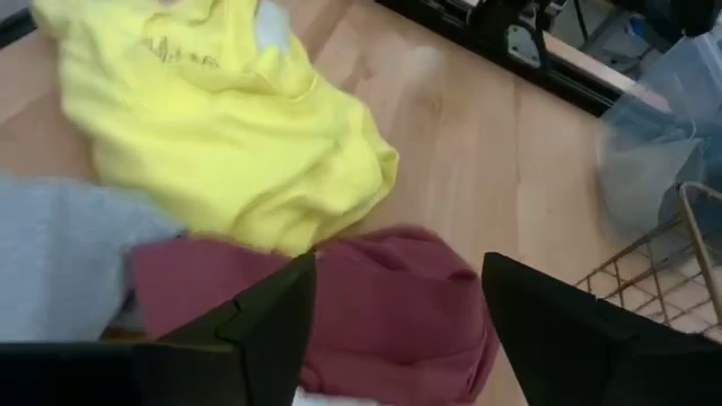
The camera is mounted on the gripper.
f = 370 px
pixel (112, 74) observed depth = 20.9 cm
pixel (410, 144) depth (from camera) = 34.6 cm
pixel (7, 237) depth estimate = 14.4 cm
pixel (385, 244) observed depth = 23.3 cm
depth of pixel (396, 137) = 34.5 cm
